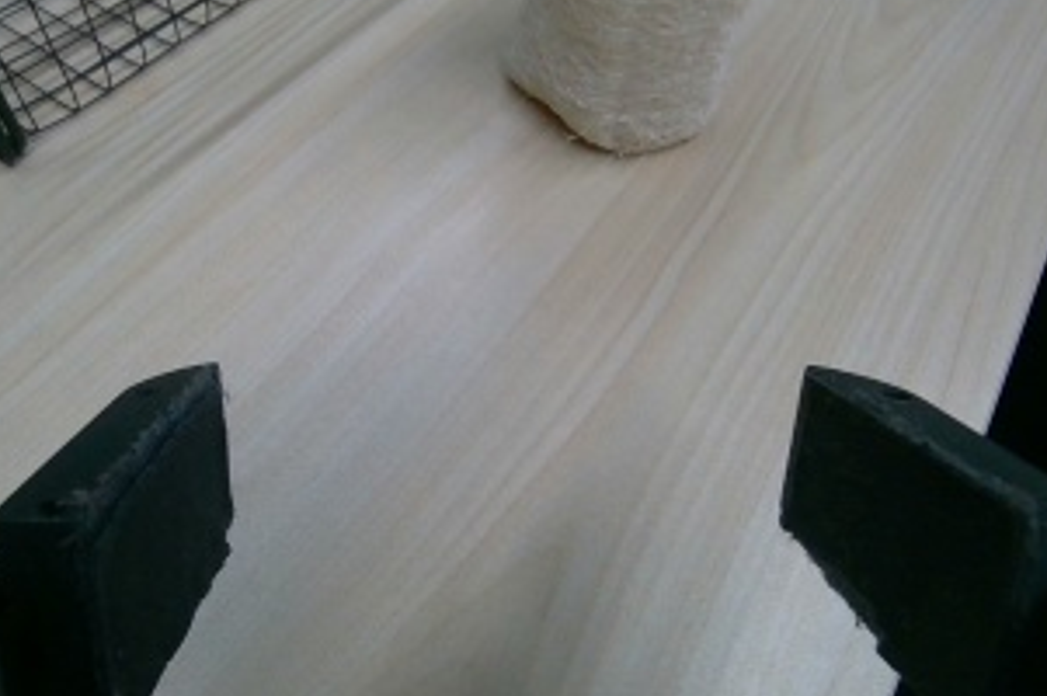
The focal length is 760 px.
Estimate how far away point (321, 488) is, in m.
0.165
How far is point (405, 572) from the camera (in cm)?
15.6
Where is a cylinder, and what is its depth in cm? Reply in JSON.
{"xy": [627, 33], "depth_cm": 18.5}
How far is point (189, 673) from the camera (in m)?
0.145
